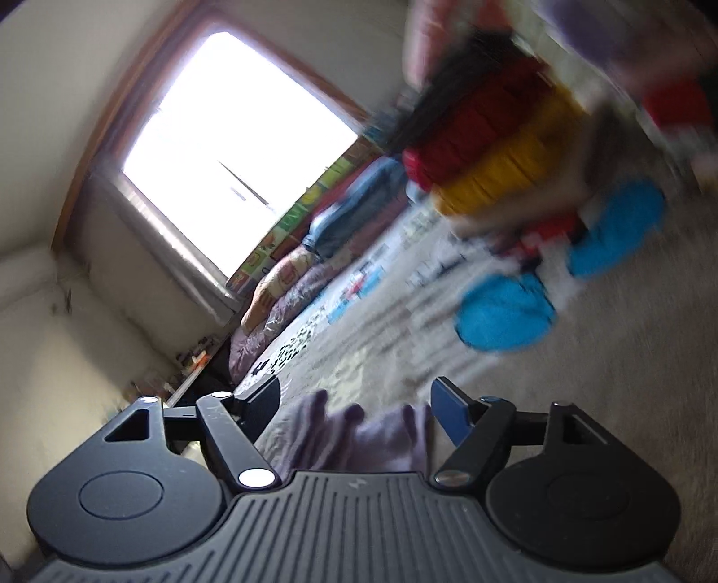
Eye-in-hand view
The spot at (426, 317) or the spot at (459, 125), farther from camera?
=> the spot at (426, 317)
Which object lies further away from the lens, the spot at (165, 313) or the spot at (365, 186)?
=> the spot at (165, 313)
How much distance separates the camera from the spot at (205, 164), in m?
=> around 1.87 m
